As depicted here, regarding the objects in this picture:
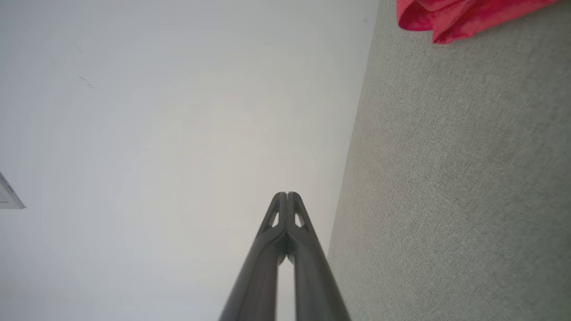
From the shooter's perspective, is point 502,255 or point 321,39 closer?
point 502,255

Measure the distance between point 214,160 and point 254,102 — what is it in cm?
18.5

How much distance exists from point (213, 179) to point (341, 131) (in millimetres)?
382

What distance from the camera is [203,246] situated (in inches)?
27.84

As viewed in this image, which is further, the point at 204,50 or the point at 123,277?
the point at 123,277

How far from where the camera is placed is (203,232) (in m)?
0.684

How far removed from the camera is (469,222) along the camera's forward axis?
0.143 metres

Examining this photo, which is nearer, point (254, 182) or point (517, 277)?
point (517, 277)

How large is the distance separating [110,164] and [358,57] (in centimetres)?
69.3

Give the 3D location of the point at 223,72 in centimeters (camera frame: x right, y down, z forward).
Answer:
(-14.8, -25.0, 52.3)

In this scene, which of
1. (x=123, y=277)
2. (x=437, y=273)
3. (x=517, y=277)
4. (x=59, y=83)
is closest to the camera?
(x=517, y=277)

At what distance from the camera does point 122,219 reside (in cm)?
63.7

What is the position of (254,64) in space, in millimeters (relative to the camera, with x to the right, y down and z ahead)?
(-75, -269, 525)

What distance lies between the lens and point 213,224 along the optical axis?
674 mm

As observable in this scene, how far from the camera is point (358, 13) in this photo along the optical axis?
492 millimetres

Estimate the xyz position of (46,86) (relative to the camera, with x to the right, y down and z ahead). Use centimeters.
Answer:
(-55.3, -21.0, 47.9)

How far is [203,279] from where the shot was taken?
765mm

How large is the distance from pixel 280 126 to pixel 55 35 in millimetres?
530

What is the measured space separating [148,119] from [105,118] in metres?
0.101

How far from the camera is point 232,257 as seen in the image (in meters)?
0.734

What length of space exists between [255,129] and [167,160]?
0.254 metres

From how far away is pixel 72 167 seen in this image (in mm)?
560

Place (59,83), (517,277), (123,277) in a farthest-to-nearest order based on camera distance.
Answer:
(123,277), (59,83), (517,277)
